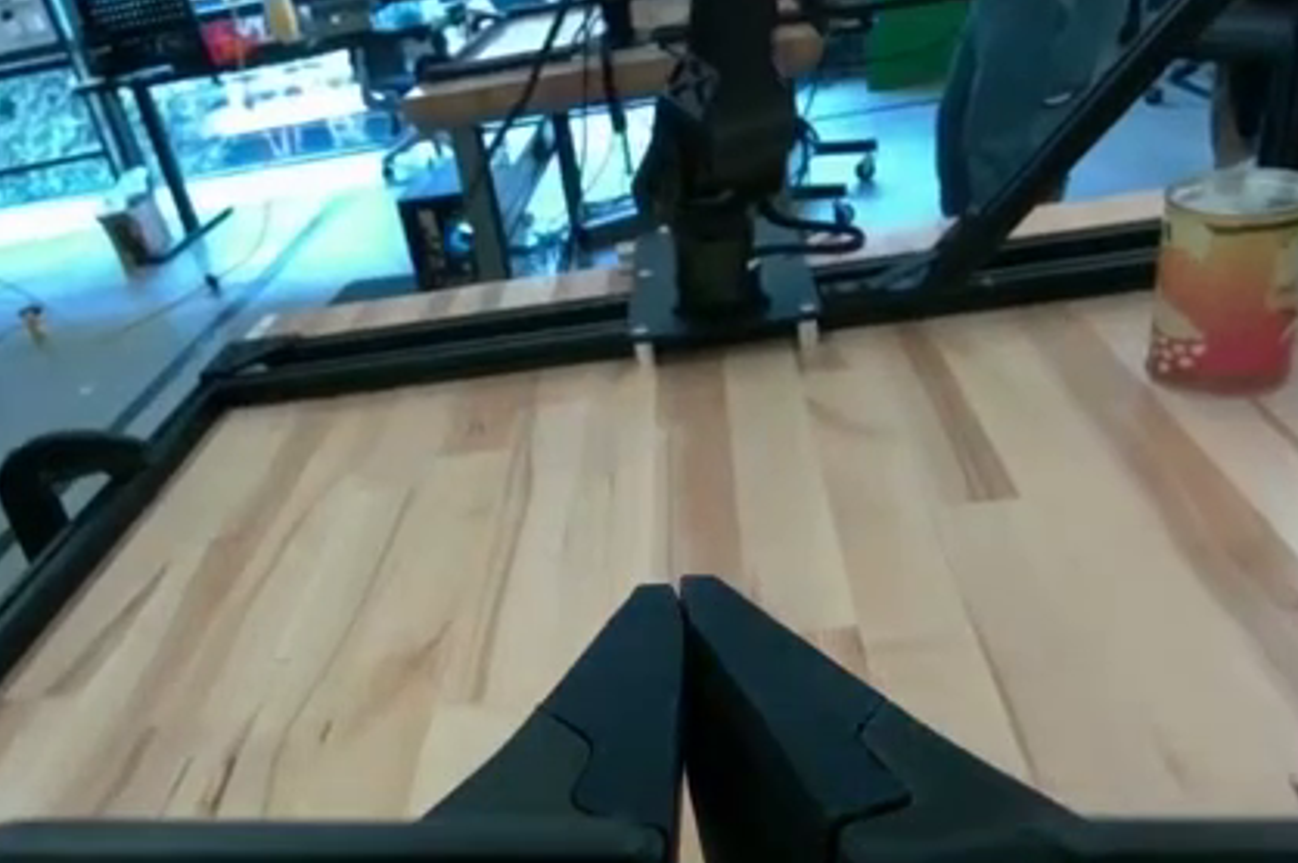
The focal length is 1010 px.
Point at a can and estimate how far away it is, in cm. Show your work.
Location: (1240, 215)
Endpoints: (1221, 388), (1250, 170)
Size in the image = √((1250 - 1221)² + (388 - 170)²) = 220 px
Physical size ≈ 10.8 cm
Distance from the camera = focal length · physical size / size in the image = 1010 · 10.8 / 220 = 49.6 cm
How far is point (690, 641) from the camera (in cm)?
8.9
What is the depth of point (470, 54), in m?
2.056
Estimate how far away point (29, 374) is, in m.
3.286
